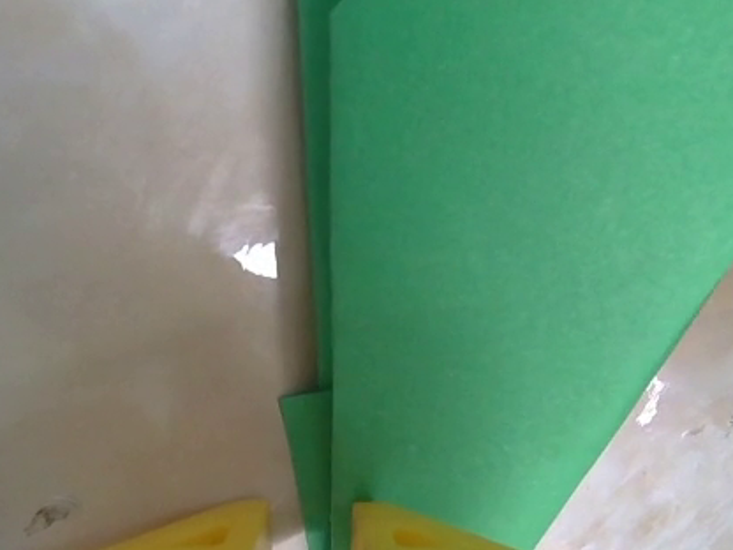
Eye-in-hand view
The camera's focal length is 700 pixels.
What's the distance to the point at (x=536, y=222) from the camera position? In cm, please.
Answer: Estimated at 9.7 centimeters.
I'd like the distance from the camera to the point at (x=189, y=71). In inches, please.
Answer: Looks like 2.5 inches.
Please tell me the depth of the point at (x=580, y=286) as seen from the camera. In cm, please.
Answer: I'd estimate 10.8 centimeters.
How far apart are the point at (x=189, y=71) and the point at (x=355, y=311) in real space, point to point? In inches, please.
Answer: approx 1.4 inches
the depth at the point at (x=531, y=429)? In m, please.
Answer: Maybe 0.116 meters.
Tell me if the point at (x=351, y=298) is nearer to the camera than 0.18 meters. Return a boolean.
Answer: true
